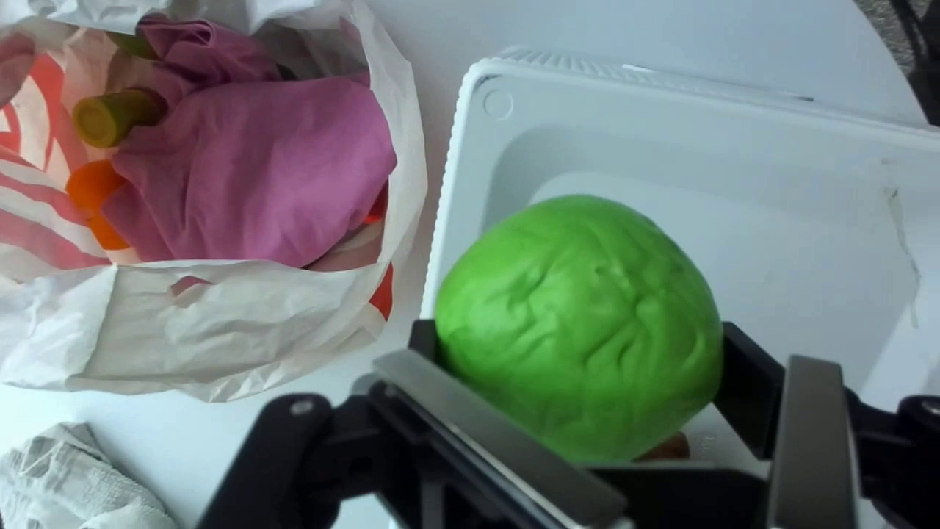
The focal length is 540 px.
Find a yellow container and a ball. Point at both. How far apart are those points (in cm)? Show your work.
Yellow container: pixel (109, 121), depth ≈ 41.6 cm
Ball: pixel (579, 317), depth ≈ 12.1 cm
Gap across the image ≈ 32.8 cm
Depth gap = 41.6 - 12.1 = 29.5 cm
Distance = √(gap across the image² + depth gap²) = √(32.8² + 29.5²) = 44.1 cm
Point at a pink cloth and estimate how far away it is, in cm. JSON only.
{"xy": [271, 162], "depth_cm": 40.6}
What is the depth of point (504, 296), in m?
0.127
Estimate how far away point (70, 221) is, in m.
0.375
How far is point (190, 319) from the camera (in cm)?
28.0
